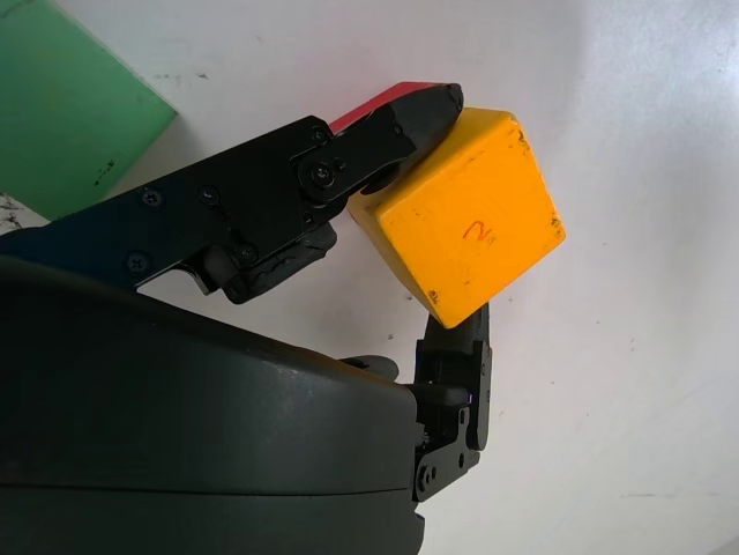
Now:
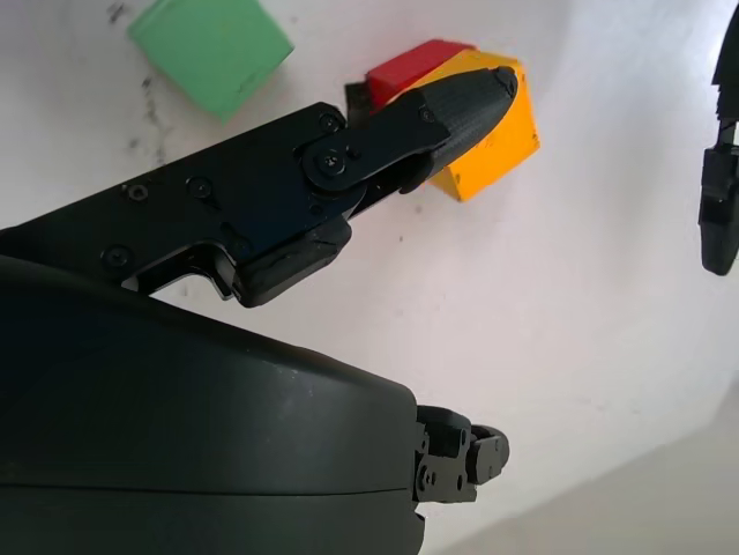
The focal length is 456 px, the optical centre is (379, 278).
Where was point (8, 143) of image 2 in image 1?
out of view
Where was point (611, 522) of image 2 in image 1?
out of view
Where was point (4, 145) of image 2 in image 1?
out of view
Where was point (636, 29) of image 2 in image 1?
[663, 46]
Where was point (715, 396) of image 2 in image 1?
out of view
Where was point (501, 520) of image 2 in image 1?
out of view
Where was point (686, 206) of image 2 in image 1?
out of view
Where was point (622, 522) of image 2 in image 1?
out of view
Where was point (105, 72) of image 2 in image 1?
out of view
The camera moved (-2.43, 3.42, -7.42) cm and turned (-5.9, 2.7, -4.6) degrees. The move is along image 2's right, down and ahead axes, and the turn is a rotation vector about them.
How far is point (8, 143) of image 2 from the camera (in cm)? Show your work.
Same point in image 1: out of view, so can't triangulate
Depth by eye ≈ 21.1 cm
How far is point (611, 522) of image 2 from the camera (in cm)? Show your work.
Same point in image 1: out of view, so can't triangulate
Depth by eye ≈ 67.2 cm
